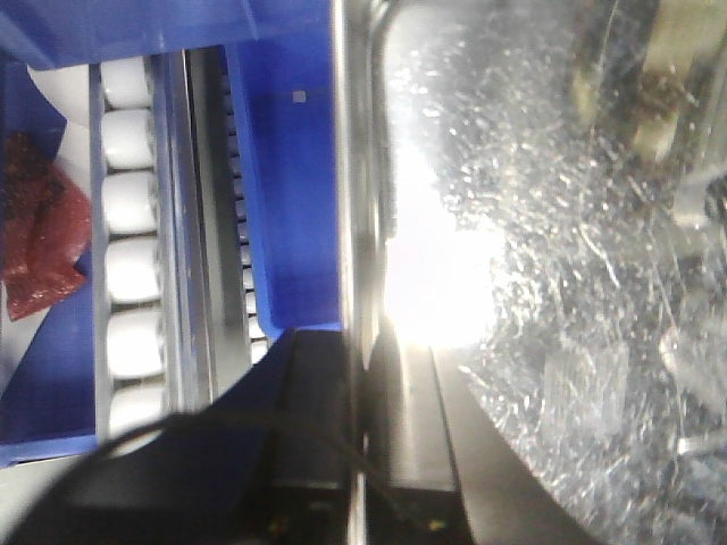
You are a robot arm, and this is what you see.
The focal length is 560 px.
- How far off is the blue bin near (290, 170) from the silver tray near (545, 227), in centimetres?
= 70.3
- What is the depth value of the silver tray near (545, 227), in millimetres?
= 129
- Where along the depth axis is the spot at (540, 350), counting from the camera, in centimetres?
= 13.4
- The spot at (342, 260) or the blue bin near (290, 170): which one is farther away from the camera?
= blue bin near (290, 170)
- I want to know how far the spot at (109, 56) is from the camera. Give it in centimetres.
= 29.9
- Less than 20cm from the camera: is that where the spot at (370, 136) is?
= Yep
